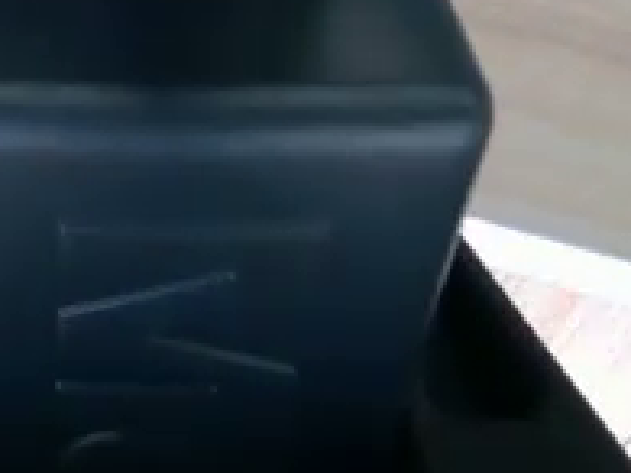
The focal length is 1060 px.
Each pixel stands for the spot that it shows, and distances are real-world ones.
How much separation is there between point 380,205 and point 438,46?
0.035 feet

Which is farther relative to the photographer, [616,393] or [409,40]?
[616,393]

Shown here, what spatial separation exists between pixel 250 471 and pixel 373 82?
3.2 cm

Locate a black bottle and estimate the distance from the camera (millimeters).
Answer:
(169, 50), 63 millimeters

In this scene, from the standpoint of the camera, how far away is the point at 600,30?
0.496 m

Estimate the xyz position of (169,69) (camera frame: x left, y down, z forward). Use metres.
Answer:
(0.008, -0.010, 0.062)

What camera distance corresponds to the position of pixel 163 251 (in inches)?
2.62

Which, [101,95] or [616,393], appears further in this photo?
[616,393]

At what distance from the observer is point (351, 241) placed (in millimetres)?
69

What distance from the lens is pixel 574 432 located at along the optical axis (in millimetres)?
90

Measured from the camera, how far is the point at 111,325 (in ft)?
0.230

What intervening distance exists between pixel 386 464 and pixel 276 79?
3.5 centimetres

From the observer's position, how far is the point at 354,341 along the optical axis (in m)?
0.075

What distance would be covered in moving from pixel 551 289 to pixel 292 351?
0.363 metres

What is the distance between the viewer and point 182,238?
66 millimetres

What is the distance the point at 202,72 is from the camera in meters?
0.063

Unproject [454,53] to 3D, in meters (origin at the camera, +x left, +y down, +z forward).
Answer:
(-0.008, -0.011, 0.070)
